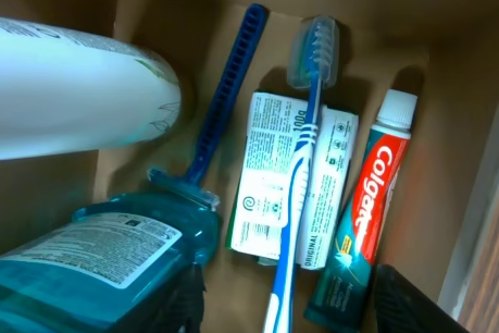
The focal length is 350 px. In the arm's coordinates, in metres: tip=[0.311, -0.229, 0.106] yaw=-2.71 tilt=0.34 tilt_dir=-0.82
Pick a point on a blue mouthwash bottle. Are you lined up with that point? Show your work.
Blue mouthwash bottle: pixel (37, 300)
Where the gripper would land: (307, 203)
Error right in the image ≈ -0.077 m
Error up in the image ≈ -0.013 m
Image right, in the arm's axes = (cos(yaw), sin(yaw)) = (cos(-2.71), sin(-2.71)) = (-0.908, -0.418)
Image up, in the arm's axes = (-sin(yaw), cos(yaw)) = (0.418, -0.908)
Move = error right × image right + error up × image up = -0.077 × (-0.908, -0.418) + (-0.013) × (0.418, -0.908) = (0.064, 0.044) m
New position = tip + move = (0.311, -0.229) + (0.064, 0.044) = (0.375, -0.185) m
Distance to move = √(0.064² + 0.044²) = 0.078 m
Lined up (within 0.02 m)? 0.078 ≥ 0.02, so no
